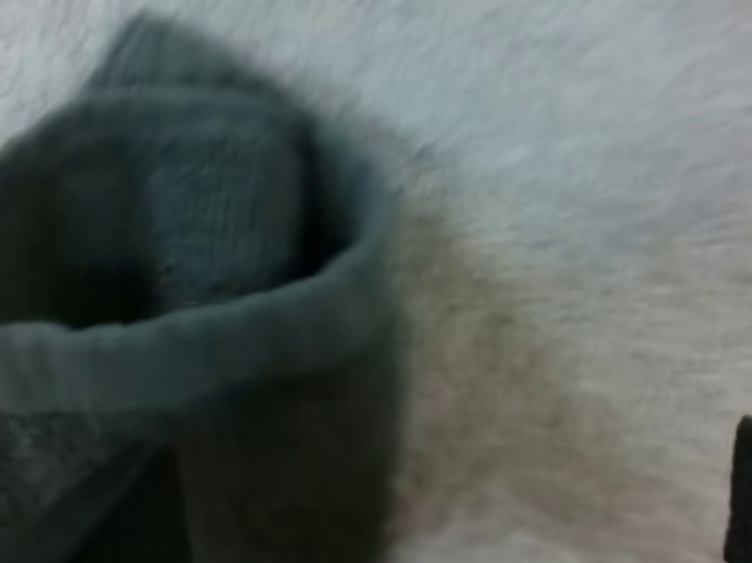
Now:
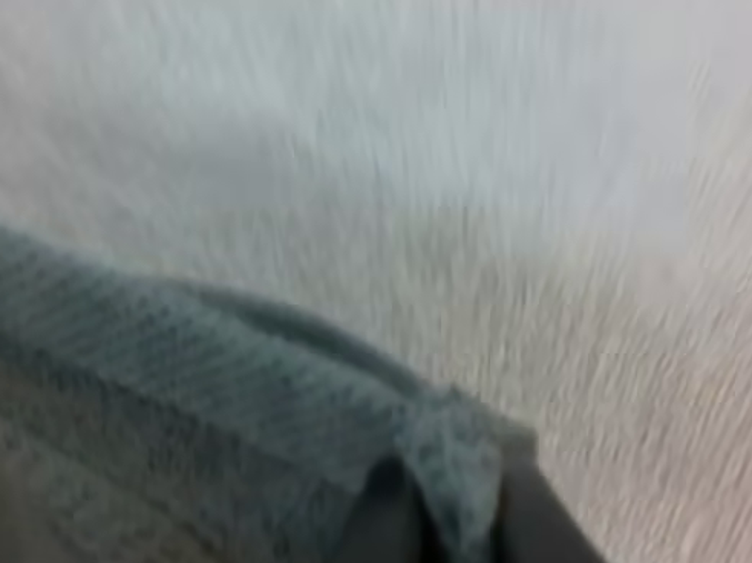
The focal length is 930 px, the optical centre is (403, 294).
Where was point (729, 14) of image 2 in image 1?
out of view
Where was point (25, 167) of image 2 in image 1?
out of view
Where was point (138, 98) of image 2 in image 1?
out of view
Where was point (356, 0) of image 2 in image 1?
out of view
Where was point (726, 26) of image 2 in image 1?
out of view
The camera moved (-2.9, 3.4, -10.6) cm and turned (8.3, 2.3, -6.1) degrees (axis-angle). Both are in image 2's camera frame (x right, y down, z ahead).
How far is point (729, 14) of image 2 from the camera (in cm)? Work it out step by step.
Match in image 1: out of view, so can't triangulate
Depth: about 26.2 cm
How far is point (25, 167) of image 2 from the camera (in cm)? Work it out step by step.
Match in image 1: out of view, so can't triangulate
Depth: about 29.6 cm
